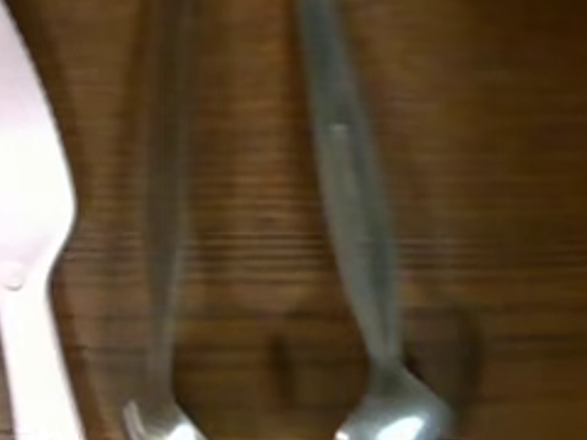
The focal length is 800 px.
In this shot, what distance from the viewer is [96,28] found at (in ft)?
0.525

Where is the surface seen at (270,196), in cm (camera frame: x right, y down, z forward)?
(-0.5, -0.5, 16.7)

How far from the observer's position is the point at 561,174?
6.50 inches

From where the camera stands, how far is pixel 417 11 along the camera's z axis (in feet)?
0.519

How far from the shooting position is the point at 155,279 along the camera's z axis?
0.563 ft

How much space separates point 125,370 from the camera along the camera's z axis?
0.177m

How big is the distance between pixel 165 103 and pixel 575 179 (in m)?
0.086

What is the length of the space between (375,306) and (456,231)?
0.077ft

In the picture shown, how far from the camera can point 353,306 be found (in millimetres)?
172

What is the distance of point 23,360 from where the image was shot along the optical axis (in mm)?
175

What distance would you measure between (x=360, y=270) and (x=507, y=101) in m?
0.046

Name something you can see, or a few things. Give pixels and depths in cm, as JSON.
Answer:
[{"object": "pale knife", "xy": [6, 167], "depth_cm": 16.5}]

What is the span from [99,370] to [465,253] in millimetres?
85

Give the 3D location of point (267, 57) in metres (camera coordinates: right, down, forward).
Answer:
(-0.005, -0.033, 0.161)

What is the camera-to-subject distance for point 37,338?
0.571ft
